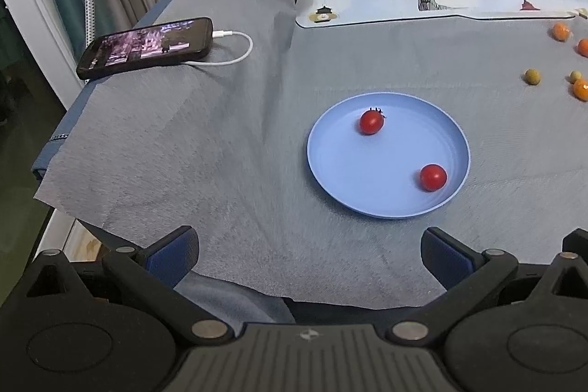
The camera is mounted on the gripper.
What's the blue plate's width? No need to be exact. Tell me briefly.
Roughly 20 centimeters.
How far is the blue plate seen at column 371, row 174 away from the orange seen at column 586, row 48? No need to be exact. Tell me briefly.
Around 56 centimeters, point to point.
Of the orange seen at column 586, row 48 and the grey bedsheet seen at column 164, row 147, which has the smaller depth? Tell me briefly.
The closer one is the grey bedsheet.
